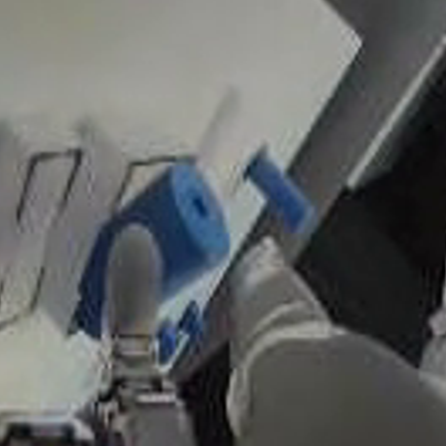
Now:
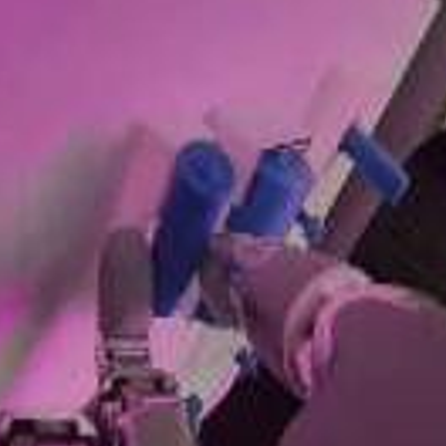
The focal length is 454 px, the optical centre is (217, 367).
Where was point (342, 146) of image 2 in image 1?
[247, 175]
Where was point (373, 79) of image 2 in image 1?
[287, 114]
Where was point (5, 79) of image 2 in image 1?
out of view
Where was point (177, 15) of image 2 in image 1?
[45, 22]
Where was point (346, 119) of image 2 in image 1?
[251, 148]
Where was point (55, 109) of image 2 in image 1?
out of view
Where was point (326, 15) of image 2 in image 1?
[221, 36]
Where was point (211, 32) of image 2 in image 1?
[85, 42]
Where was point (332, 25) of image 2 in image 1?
[230, 48]
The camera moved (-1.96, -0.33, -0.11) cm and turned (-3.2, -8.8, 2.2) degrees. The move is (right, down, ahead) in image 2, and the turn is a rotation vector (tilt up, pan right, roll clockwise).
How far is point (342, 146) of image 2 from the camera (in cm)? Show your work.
In image 1: (247, 175)
Lens distortion: too large to triangulate
Depth ≈ 23.9 cm
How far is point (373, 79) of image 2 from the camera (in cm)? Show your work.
In image 1: (287, 114)
Lens distortion: too large to triangulate
Depth ≈ 23.3 cm
